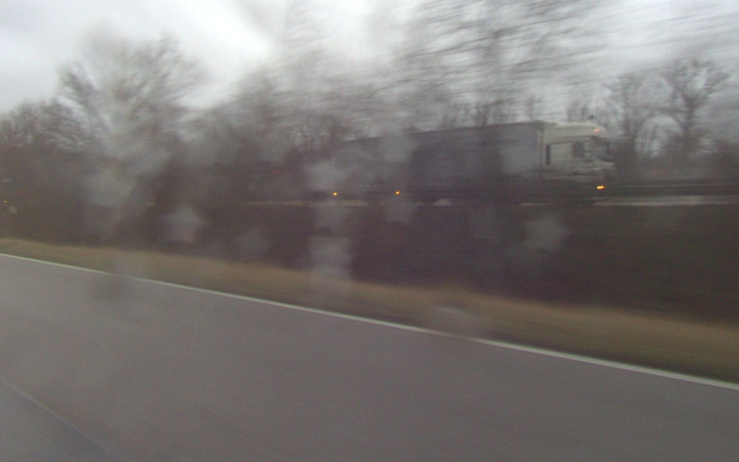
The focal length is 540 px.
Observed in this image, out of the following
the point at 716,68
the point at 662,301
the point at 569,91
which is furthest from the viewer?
the point at 716,68

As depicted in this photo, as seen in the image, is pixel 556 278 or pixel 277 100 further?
pixel 277 100

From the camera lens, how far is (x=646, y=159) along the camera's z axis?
1126cm

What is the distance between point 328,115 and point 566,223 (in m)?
7.57

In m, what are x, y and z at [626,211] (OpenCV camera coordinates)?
(4.79, -0.37, 10.10)

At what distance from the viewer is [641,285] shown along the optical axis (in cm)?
902

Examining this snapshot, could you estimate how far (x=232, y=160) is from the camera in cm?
1540

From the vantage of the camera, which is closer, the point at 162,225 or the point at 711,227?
the point at 711,227

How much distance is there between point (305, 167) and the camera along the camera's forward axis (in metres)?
15.8

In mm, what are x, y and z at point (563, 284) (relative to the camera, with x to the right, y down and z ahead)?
(3557, 940, 10014)

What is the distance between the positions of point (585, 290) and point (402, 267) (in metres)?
4.35

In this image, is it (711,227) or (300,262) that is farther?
(300,262)

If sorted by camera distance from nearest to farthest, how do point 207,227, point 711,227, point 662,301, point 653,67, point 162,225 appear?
point 711,227
point 662,301
point 653,67
point 207,227
point 162,225

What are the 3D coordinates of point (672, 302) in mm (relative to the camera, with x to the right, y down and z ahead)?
(4973, 1130, 8995)

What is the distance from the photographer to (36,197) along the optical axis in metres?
27.9

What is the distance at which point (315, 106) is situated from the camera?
1347 centimetres

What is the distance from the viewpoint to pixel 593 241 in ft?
31.9

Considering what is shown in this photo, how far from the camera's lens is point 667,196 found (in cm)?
1138

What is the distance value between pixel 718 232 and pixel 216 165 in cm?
1279

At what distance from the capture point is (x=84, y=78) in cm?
3334

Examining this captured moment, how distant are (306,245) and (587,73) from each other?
24.6ft

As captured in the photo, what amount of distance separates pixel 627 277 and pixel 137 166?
59.7 ft

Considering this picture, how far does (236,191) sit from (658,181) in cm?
1131
